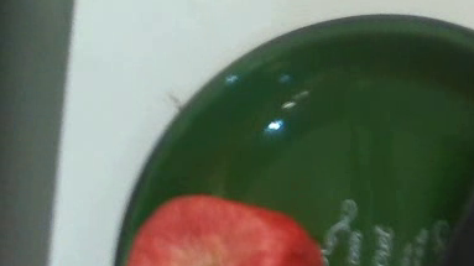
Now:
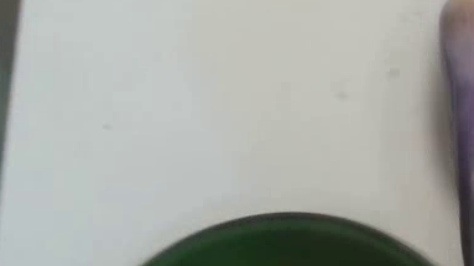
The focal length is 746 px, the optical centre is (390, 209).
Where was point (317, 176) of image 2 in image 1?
out of view
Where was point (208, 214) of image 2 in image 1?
[295, 28]
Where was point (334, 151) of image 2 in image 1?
out of view
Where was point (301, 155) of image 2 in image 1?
out of view
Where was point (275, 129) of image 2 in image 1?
out of view
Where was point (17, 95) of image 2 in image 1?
out of view
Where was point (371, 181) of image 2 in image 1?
out of view
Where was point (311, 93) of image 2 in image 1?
out of view
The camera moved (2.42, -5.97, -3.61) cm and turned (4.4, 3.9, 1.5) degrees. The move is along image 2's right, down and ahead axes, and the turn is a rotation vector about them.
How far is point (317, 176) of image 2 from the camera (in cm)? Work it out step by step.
In image 1: out of view, so can't triangulate
Estimated depth ≈ 39.2 cm
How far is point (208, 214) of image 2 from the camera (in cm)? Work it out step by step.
In image 1: (295, 28)
Lens distortion: small
With the camera's turn undone = (295, 28) rotated by (-4.4, -3.9, -1.5) degrees = (241, 89)
Disparity in y = 89 - 214 = -125 px
Pixels from centre = 89 - 209 = -120 px
Depth = (focal length * move down - pixels from centre * move ahead) / disparity = (746 * (-5.97) - (-120) * (-3.61)) / (-125) = (-4453.62 - 433.2) / (-125) = -4886.82 / (-125) = 39.1 cm
